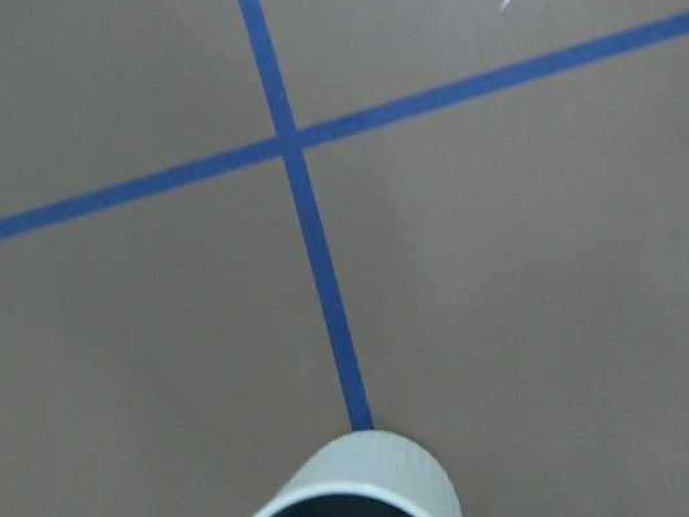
The estimated depth of the spot at pixel [45, 327] from the camera is 29.6 centimeters.
Given the spot at pixel [40, 120] and the spot at pixel [651, 500], the farther one from the lens is the spot at pixel [40, 120].
As far as I can tell, the spot at pixel [249, 462] is 27.9 centimeters from the camera.
Looking through the camera, the spot at pixel [132, 323] is about 29.0 centimeters away.
Seen from the camera, the spot at pixel [627, 110] lies at a depth of 26.7 centimeters.
The real-world distance between the spot at pixel [132, 323] and the spot at pixel [249, 462] is approximately 8.3 centimeters.
The Euclidean distance from the spot at pixel [627, 110] to the spot at pixel [651, 500] measures 17.0 centimeters.
The distance from the camera to the spot at pixel [413, 128] is 27.9 centimeters.
